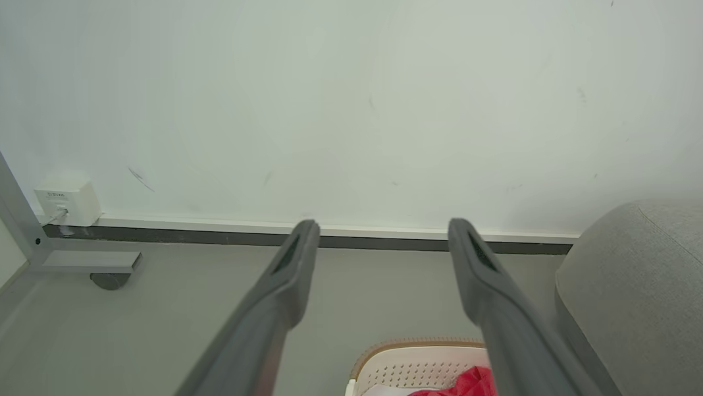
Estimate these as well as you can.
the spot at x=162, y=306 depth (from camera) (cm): 65.4
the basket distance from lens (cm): 47.6
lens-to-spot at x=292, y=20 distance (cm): 55.0
